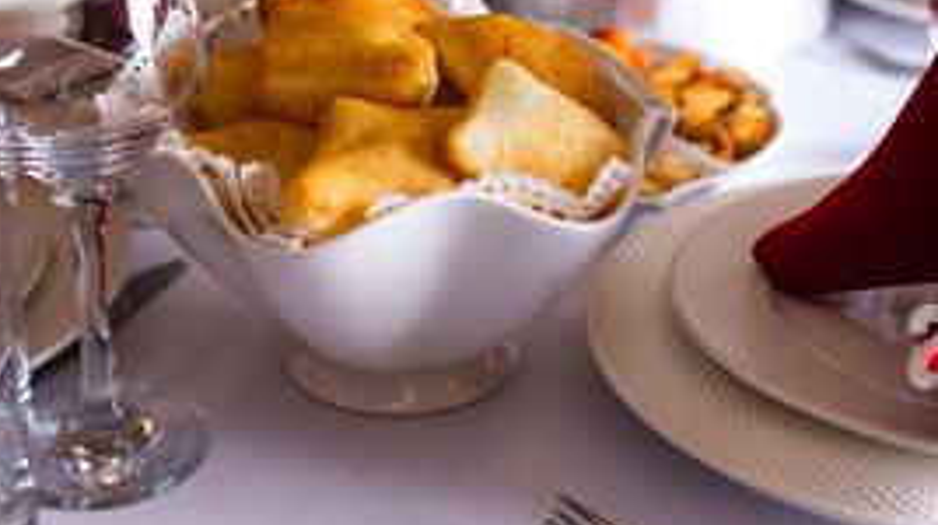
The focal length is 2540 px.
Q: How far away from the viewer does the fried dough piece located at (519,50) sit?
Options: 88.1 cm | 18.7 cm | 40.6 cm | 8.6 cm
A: 88.1 cm
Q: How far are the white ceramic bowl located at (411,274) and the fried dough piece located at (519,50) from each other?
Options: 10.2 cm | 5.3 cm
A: 10.2 cm
